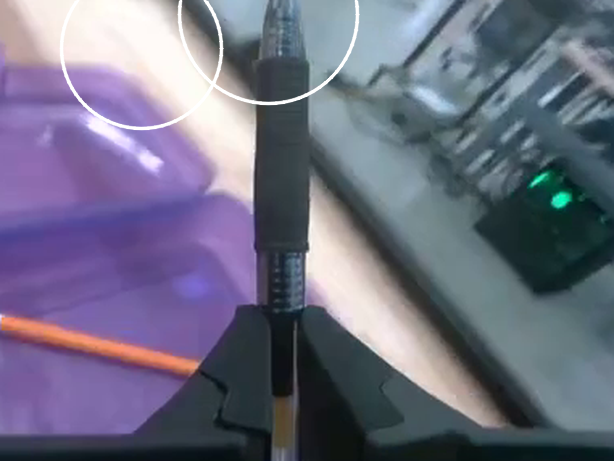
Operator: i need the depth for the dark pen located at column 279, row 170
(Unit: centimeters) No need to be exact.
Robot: 10 cm
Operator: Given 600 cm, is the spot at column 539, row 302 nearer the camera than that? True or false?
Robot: true
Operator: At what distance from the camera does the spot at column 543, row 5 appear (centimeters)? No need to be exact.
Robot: 292 cm
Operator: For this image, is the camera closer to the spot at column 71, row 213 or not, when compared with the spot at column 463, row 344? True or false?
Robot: true
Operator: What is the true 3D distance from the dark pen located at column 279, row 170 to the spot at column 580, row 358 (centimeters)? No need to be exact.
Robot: 277 cm
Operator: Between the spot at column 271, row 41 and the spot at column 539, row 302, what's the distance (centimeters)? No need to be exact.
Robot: 279 cm
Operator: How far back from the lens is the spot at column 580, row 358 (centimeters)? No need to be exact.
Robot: 253 cm
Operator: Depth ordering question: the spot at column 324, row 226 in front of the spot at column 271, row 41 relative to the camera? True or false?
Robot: false
